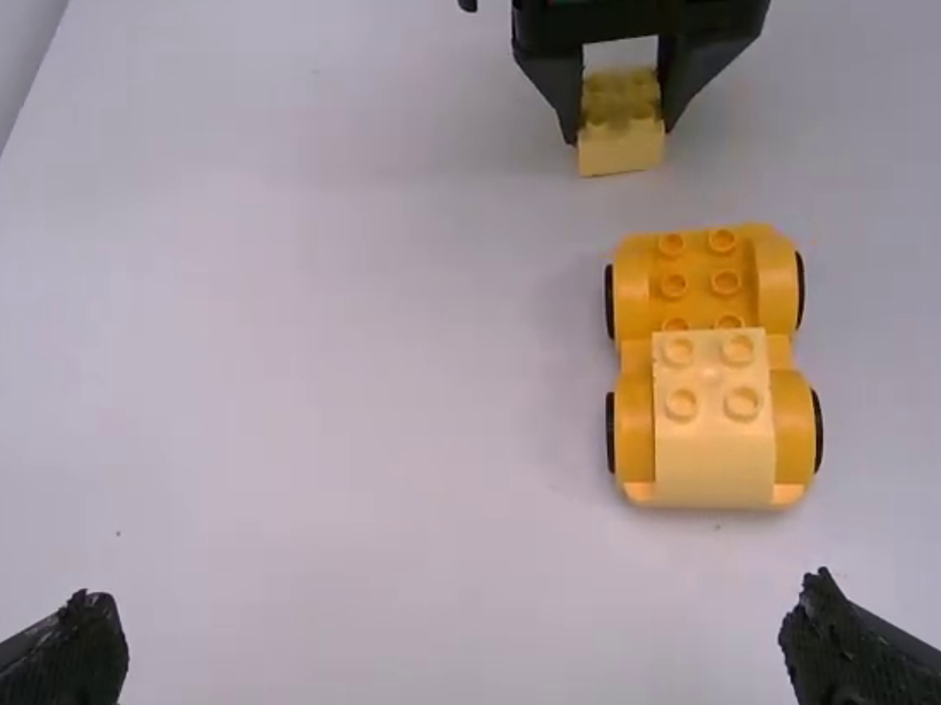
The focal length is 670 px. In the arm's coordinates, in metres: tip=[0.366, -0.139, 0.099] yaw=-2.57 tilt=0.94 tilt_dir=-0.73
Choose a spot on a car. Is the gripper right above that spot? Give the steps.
Car: pixel (710, 370)
Where the gripper would land: (592, 664)
Gap right in the picture ≈ 0.047 m
Gap up in the picture ≈ 0.075 m
Picture right, in the arm's axes = (cos(yaw), sin(yaw)) = (cos(-2.57), sin(-2.57)) = (-0.841, -0.541)
Picture up, in the arm's axes = (-sin(yaw), cos(yaw)) = (0.541, -0.841)
Move = gap right * picture right + gap up * picture up = 0.047 * (-0.841, -0.541) + 0.075 * (0.541, -0.841) = (0.001, -0.089) m
Goal = tip + move = (0.366, -0.139) + (0.001, -0.089) = (0.367, -0.228) m
Distance to move = sqrt(0.001^2 + (-0.089)^2) = 0.089 m
Lined up (within 0.02 m)? 0.089 >= 0.02, so no
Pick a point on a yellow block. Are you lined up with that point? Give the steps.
Yellow block: pixel (620, 124)
Where the gripper would land: (592, 664)
Gap right in the picture ≈ 0.032 m
Gap up in the picture ≈ 0.187 m
Picture right, in the arm's axes = (cos(yaw), sin(yaw)) = (cos(-2.57), sin(-2.57)) = (-0.841, -0.541)
Picture up, in the arm's axes = (-sin(yaw), cos(yaw)) = (0.541, -0.841)
Move = gap right * picture right + gap up * picture up = 0.032 * (-0.841, -0.541) + 0.187 * (0.541, -0.841) = (0.074, -0.175) m
Goal = tip + move = (0.366, -0.139) + (0.074, -0.175) = (0.440, -0.314) m
Distance to move = sqrt(0.074^2 + (-0.175)^2) = 0.190 m
Lined up (within 0.02 m)? 0.190 >= 0.02, so no
